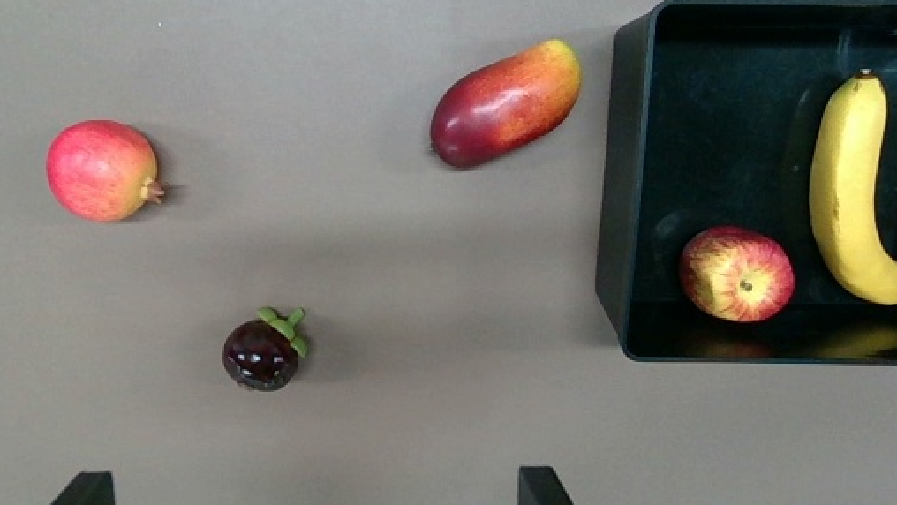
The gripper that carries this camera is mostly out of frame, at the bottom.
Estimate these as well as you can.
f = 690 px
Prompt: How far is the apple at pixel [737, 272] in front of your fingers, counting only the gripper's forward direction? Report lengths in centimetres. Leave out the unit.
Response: 33.0

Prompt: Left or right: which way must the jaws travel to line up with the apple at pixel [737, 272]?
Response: right

